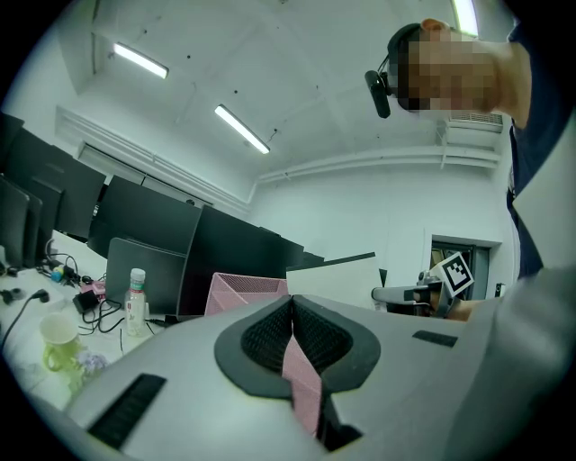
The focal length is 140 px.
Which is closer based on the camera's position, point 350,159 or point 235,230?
point 235,230

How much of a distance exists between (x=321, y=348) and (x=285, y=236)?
2794 mm

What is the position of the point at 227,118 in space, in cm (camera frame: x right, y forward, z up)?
(-96.0, 166.5, 175.6)

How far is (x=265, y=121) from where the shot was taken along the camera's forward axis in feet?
7.33

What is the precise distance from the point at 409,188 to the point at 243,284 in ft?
8.41

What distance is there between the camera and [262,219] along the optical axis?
3488 mm

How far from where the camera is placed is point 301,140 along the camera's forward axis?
2.57 metres

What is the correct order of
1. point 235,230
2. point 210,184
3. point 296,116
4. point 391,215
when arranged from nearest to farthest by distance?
1. point 235,230
2. point 391,215
3. point 296,116
4. point 210,184

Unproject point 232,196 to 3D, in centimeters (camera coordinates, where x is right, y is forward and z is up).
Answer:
(-135.1, 310.1, 80.9)

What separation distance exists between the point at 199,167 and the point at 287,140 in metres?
2.00

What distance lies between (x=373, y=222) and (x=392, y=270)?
0.77m

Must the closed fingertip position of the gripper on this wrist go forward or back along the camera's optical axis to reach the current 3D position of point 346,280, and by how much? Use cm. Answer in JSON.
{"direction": "forward", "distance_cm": 12.1}

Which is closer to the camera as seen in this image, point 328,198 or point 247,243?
point 247,243

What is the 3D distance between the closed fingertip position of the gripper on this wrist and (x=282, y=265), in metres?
0.49

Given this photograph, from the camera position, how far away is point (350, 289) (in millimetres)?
222

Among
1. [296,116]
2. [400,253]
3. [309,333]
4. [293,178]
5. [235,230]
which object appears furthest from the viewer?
[293,178]

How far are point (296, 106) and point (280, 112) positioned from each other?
1.119 feet

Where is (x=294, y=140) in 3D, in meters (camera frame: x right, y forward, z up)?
(0.133, 2.578, 1.921)

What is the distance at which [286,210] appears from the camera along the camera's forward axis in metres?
3.10

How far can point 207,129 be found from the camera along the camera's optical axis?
2.34m

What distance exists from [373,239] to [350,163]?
4.471 ft

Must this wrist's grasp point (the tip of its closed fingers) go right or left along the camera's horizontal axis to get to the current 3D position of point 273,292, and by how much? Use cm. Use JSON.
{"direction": "left", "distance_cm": 5.8}

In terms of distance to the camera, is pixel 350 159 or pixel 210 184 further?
pixel 210 184

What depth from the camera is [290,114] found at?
2021 millimetres

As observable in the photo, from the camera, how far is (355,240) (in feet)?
6.50

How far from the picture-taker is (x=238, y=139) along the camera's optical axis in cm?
267.5

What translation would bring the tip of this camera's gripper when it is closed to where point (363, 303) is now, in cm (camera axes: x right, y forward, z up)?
(12.8, 10.1, -8.1)
